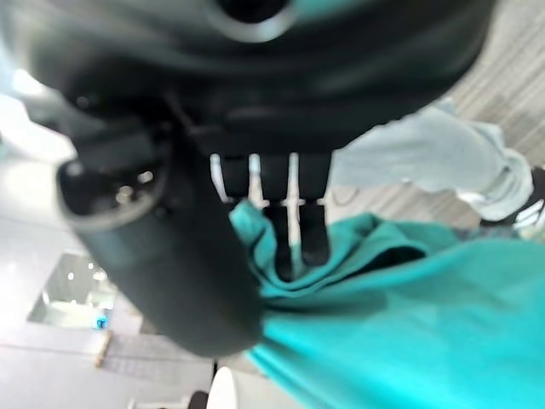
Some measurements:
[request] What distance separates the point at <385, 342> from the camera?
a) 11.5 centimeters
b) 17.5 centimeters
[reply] a) 11.5 centimeters
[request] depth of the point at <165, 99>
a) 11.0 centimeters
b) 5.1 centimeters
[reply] b) 5.1 centimeters
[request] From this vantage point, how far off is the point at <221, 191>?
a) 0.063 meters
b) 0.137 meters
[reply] b) 0.137 meters
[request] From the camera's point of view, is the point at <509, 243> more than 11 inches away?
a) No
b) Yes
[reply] a) No
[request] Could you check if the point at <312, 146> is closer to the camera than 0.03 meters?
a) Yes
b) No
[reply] b) No
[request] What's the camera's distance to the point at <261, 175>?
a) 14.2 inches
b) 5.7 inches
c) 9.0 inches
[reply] b) 5.7 inches
